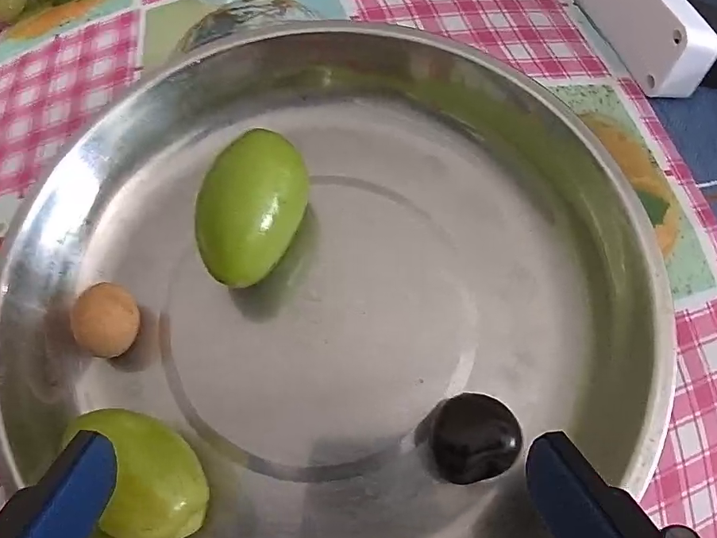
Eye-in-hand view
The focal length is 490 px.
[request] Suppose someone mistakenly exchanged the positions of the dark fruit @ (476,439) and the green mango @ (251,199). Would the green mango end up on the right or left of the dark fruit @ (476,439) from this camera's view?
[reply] right
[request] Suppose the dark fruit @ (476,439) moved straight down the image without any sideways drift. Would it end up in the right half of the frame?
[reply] yes
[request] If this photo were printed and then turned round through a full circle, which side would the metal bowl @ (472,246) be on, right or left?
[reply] right
